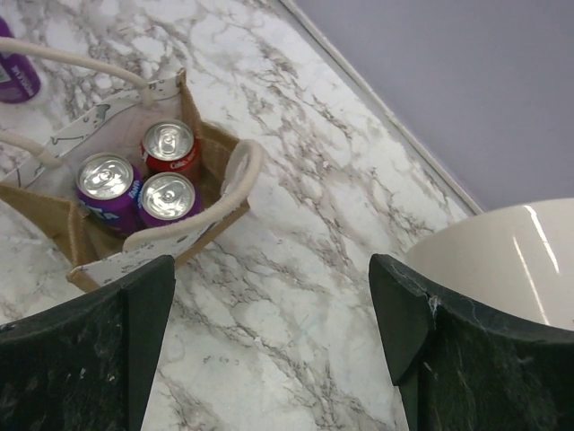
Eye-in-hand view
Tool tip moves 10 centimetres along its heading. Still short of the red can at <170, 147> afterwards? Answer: Yes.
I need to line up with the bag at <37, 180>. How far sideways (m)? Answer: 0.228 metres to the left.
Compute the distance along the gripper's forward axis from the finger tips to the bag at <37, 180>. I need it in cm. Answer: 16.0 centimetres.
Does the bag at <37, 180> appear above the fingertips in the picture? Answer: Yes.
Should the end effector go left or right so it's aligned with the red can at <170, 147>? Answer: Left.
